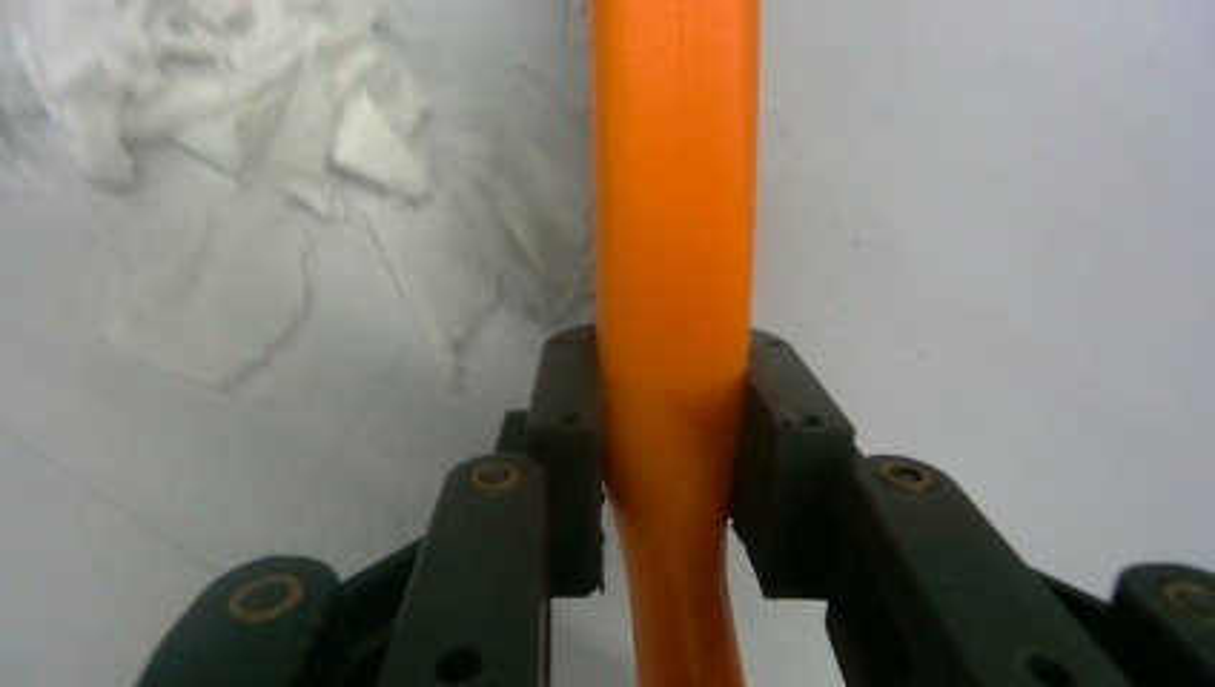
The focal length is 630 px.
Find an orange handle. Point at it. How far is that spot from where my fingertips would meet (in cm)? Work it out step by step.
Where the fingertips would meet: pixel (655, 379), depth ~ 11.2 cm
Orange handle: pixel (677, 47), depth ~ 7.7 cm
Ahead = object depth - fingertip depth = 7.7 - 11.2 = -3.5 cm
Right of the fingertips ~ 0.0 cm
Down from the fingertips ~ -4.3 cm
Total distance = sqrt(ahead**2 + right**2 + down**2) = sqrt((-3.5)**2 + 0.0**2 + (-4.3)**2) = 5.5 cm
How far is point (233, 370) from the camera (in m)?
0.154
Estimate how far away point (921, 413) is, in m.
0.163
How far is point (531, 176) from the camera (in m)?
0.159
